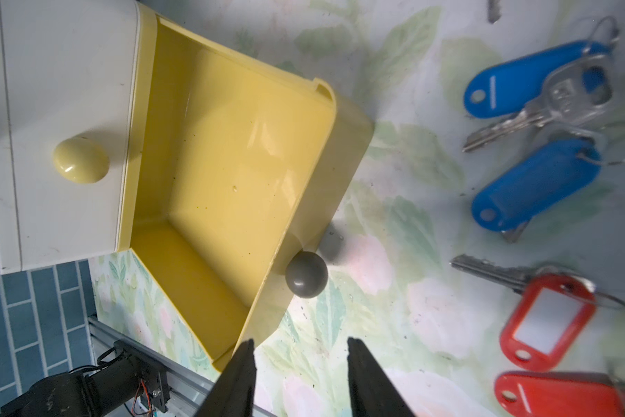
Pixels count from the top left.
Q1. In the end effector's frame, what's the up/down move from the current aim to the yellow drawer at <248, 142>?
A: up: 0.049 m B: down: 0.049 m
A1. A: up: 0.049 m

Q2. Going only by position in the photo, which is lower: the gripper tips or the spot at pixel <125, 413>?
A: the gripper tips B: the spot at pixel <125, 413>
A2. B: the spot at pixel <125, 413>

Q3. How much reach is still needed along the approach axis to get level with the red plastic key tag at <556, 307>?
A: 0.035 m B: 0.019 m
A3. B: 0.019 m

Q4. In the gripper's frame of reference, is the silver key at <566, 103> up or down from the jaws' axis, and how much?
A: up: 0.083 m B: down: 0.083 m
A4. A: up: 0.083 m

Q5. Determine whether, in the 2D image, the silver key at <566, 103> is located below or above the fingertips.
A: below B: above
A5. B: above

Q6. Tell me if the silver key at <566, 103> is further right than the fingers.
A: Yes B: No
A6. A: Yes

